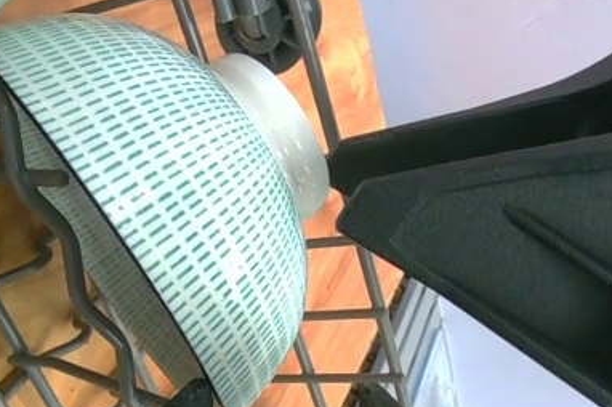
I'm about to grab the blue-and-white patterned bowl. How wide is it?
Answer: I'd put it at 1.7 in.
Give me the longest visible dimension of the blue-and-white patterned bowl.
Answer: Approximately 3.5 in.
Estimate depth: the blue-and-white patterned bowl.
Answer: Depth: 5.1 in.
